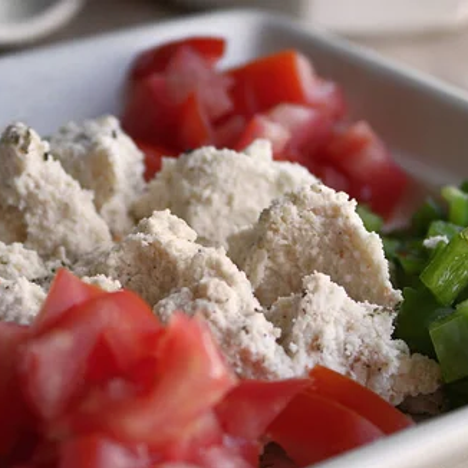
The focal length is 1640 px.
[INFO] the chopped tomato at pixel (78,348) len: 0.029 meters.
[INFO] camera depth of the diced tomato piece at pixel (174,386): 0.309 meters.
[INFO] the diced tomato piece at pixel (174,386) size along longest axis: 0.025 meters.
